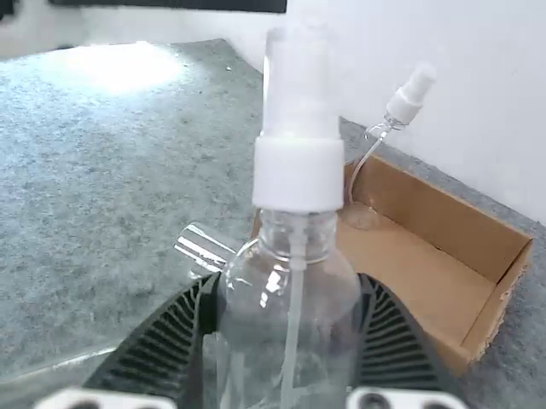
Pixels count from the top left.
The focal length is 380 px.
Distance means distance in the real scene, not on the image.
Straight-line distance, the point at column 472, row 106 to the point at column 125, row 360: 45 centimeters.
Straight-line distance, the point at column 233, row 197 to the point at column 441, row 360: 28 centimeters.
Straight-line distance, the point at column 363, row 344 to the point at column 475, row 300: 25 centimeters.
